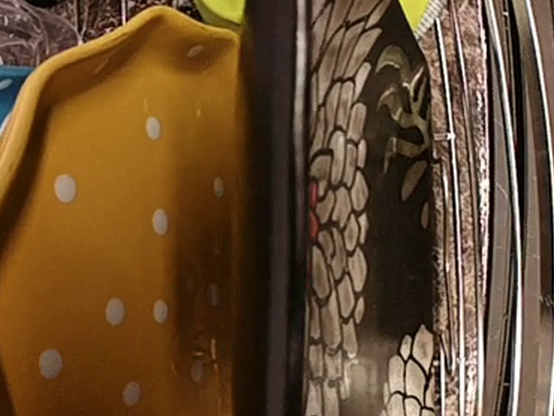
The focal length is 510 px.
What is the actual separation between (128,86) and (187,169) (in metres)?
0.038

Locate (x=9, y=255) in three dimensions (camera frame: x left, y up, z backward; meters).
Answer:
(0.061, -0.012, -0.107)

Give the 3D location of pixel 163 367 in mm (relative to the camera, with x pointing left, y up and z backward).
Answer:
(36, -52, -158)

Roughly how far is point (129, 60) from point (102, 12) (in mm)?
169

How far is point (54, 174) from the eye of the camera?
0.120 meters

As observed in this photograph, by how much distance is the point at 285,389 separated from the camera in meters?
0.072

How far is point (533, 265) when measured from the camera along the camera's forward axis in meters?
0.247

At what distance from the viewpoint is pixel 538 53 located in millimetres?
238

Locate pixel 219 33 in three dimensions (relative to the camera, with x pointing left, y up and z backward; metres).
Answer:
(0.020, 0.060, -0.169)

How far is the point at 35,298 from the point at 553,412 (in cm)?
27.1

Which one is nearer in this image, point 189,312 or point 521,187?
point 189,312

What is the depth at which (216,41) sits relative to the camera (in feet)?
0.554

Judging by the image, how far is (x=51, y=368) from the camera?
0.385ft

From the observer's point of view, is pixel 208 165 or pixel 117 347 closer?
pixel 117 347

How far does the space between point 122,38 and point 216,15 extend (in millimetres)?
67

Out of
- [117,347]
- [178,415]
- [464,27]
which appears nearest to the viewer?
[117,347]

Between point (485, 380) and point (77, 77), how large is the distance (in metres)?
0.249

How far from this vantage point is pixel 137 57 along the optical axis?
0.142 metres

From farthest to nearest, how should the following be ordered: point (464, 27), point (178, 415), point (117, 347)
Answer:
point (464, 27)
point (178, 415)
point (117, 347)

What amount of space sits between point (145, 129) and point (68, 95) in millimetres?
35

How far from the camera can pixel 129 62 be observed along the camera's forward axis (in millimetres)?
140

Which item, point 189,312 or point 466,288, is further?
point 466,288

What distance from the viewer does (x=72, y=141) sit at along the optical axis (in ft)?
0.408
